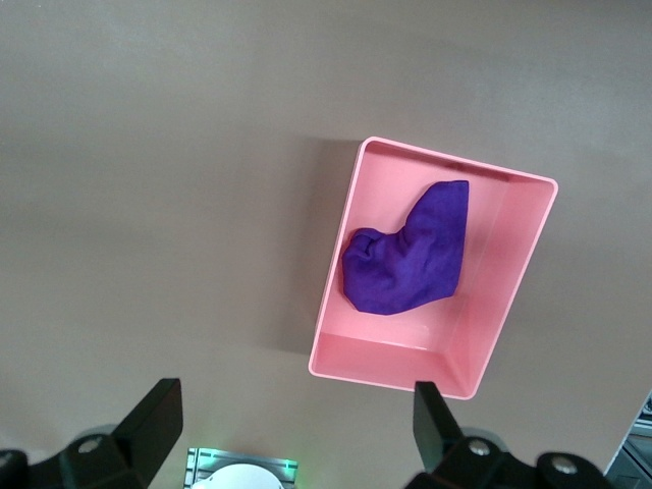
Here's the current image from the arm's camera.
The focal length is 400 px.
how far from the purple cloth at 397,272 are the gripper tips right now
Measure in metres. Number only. 0.418
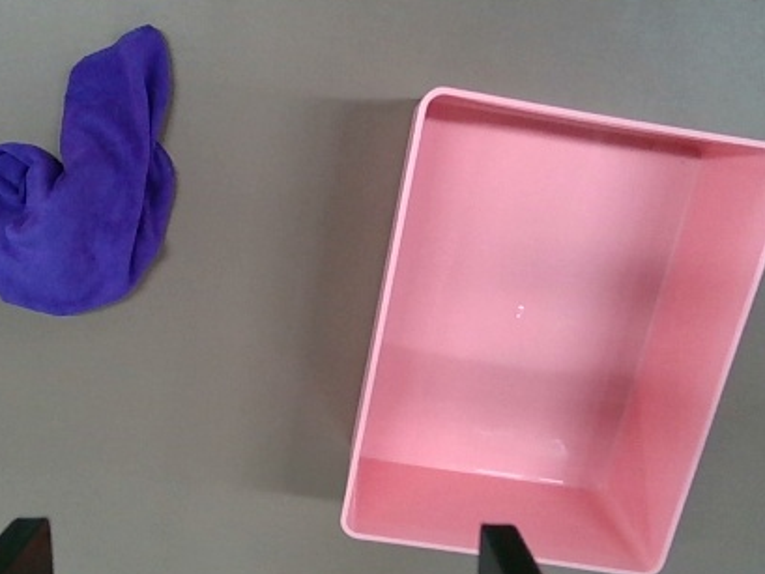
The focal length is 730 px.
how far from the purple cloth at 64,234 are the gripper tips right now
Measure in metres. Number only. 0.414
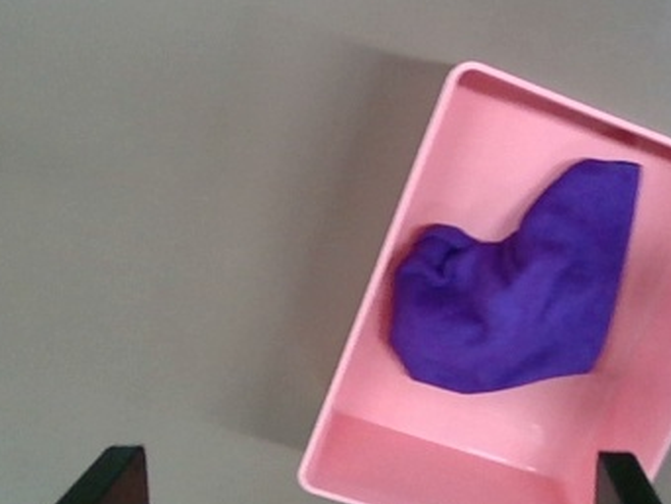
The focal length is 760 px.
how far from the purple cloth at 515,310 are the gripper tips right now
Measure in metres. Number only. 0.426
